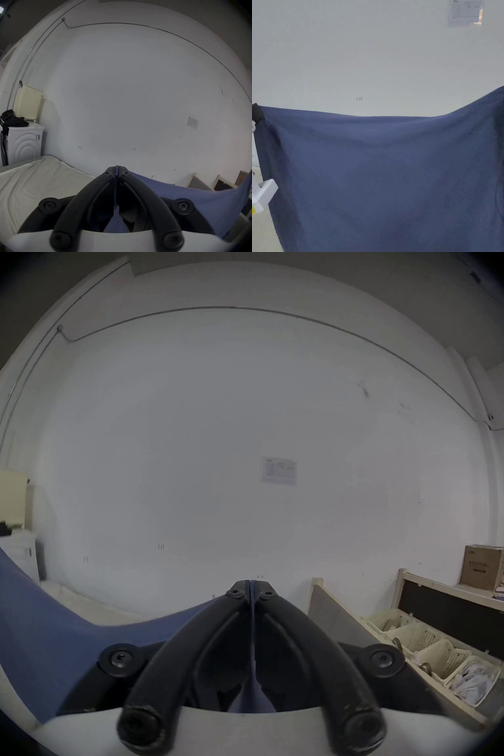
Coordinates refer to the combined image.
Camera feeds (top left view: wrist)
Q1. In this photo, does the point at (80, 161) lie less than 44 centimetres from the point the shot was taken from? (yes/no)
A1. no

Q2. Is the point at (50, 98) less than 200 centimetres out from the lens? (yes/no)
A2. yes

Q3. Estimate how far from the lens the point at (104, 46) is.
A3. 106.3 centimetres

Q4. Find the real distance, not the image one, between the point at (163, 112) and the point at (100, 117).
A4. 74.8 centimetres

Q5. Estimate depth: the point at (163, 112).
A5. 105.7 centimetres

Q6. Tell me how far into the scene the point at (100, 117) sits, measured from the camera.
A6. 106.0 centimetres

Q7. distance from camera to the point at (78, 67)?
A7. 107.1 centimetres

